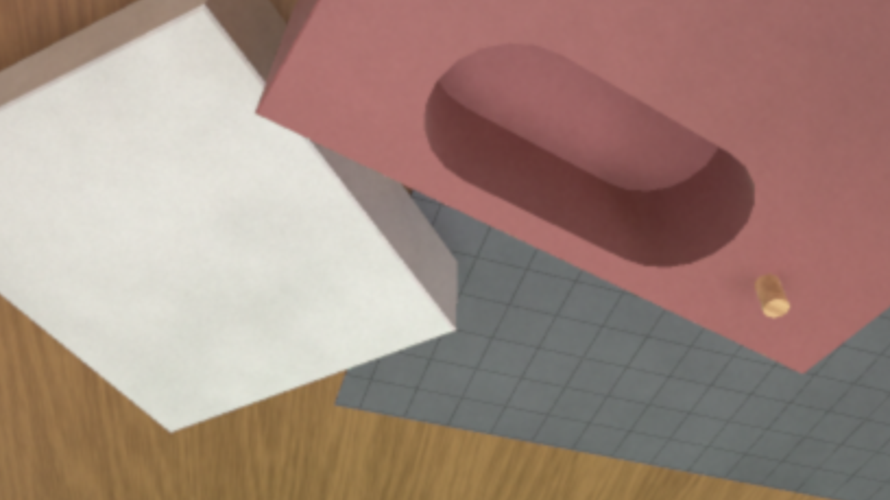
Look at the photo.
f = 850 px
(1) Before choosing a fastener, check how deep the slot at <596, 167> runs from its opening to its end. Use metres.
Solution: 0.03 m
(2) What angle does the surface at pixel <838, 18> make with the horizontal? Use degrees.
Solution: 0 deg
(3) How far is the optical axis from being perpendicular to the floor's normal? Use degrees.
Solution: 48 deg
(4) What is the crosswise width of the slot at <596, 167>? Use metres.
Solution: 0.04 m
